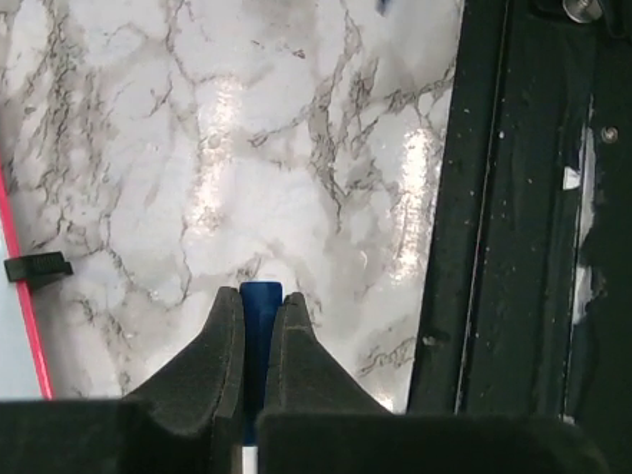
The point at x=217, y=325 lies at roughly 11.2 centimetres from the camera.
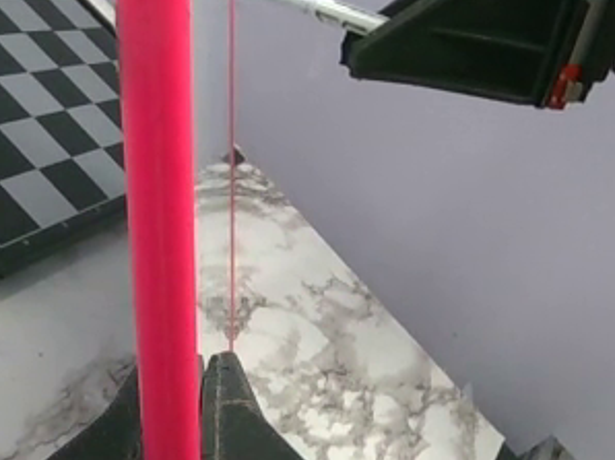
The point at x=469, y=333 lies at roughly 73.3 centimetres from the camera.
